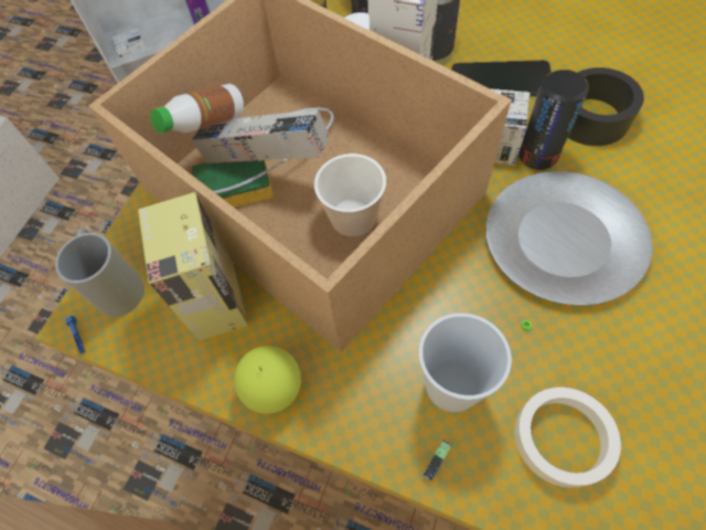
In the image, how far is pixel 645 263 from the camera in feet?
2.190

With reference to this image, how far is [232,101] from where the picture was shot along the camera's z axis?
69.5 cm

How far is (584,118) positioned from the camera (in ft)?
2.425

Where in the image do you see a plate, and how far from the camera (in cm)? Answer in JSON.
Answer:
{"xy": [569, 237], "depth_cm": 70.2}

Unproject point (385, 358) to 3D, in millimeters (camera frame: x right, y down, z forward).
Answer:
(38, 111, 643)

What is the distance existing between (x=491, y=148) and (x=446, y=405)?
301mm

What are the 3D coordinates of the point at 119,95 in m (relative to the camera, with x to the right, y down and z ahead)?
(-0.294, -0.214, 0.653)

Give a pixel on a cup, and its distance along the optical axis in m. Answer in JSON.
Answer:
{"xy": [351, 192], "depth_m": 0.737}

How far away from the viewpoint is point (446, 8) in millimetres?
773

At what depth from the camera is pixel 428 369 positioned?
0.607m

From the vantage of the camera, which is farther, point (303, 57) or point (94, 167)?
point (94, 167)

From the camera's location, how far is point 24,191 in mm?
1707

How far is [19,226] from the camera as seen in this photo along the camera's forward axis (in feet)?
5.663

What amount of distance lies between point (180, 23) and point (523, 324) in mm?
1545

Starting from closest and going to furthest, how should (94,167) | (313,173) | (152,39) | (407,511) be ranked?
1. (313,173)
2. (407,511)
3. (152,39)
4. (94,167)

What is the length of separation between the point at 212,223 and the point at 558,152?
461mm

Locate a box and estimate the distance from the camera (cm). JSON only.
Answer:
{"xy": [264, 138], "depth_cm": 67.5}

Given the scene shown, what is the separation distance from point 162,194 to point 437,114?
1.247 ft

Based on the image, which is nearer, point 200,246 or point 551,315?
point 200,246

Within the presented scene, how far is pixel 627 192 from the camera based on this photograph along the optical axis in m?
0.734
